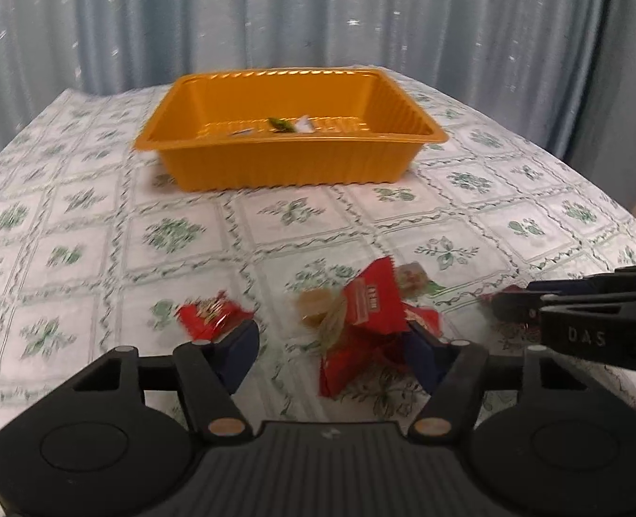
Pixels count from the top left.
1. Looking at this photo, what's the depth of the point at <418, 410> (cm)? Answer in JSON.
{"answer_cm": 16.8}
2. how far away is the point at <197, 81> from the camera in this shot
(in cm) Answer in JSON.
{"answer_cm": 38.8}
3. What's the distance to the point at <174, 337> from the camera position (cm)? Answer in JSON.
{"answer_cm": 19.7}
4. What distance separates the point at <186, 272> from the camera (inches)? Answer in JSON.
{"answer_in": 9.4}
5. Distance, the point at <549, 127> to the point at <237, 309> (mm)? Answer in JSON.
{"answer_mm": 1426}
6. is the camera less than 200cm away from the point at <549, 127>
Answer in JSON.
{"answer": true}
